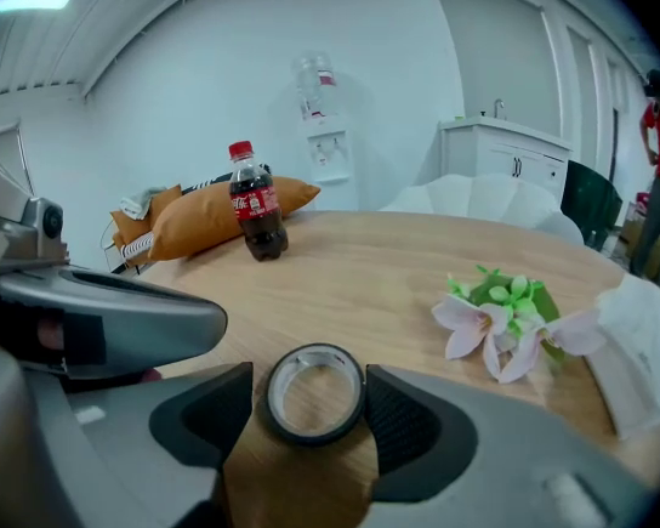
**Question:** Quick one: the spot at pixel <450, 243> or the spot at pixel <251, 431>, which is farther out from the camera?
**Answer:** the spot at pixel <450, 243>

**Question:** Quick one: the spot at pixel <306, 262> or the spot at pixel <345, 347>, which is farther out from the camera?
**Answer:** the spot at pixel <306, 262>

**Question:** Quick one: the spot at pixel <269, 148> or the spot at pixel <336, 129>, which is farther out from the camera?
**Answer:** the spot at pixel <269, 148>

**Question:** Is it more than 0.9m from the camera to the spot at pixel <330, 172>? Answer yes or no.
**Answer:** yes

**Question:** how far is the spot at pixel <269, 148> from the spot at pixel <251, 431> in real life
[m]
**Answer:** 1.701m

